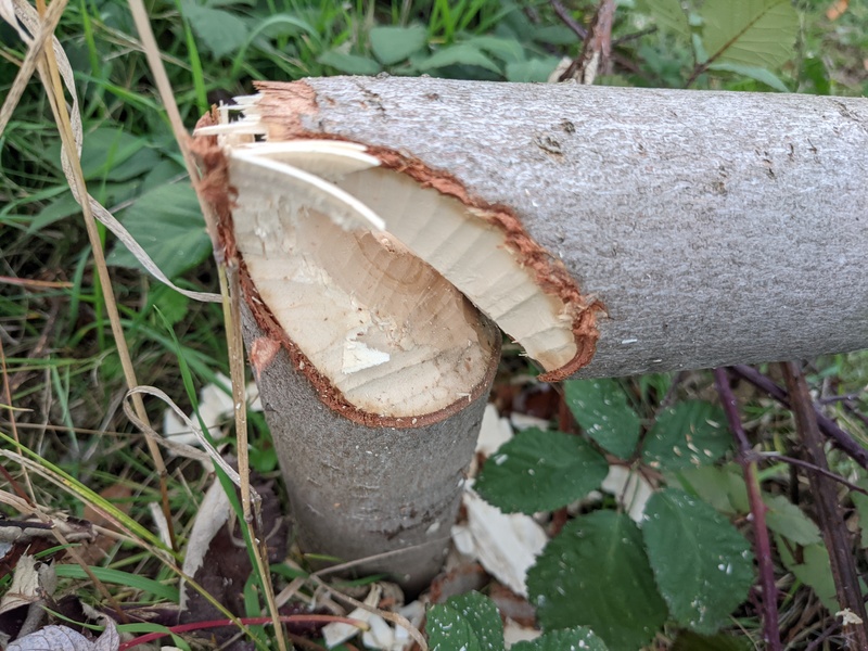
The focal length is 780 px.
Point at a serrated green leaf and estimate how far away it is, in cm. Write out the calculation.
Location: (696, 560)
Opposite edges: (664, 489), (725, 623)
Apparent size = √((725 − 664)² + (623 − 489)²) = 147 px
True size ≈ 7.5 cm
Depth = focal length × true size ÷ apparent size = 780 × 7.5 ÷ 147 = 39.8 cm
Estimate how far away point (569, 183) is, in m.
0.266
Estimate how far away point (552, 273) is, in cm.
26.9
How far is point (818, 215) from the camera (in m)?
0.285
